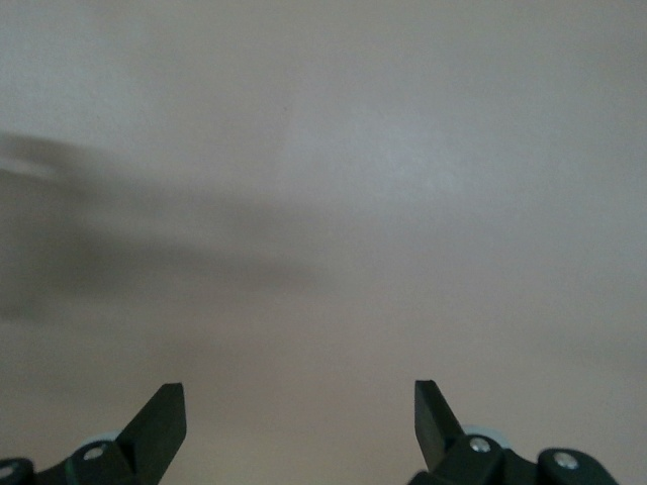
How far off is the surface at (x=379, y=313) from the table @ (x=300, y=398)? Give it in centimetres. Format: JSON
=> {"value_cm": 17.4}
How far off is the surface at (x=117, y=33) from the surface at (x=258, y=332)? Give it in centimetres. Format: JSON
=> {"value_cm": 43.4}
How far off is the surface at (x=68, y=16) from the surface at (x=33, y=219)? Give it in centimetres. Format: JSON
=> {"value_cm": 27.0}
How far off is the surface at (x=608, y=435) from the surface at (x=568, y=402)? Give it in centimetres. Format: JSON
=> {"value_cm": 8.2}
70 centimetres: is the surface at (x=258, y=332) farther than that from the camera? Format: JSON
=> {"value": false}
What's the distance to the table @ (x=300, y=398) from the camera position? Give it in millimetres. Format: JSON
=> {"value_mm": 576}
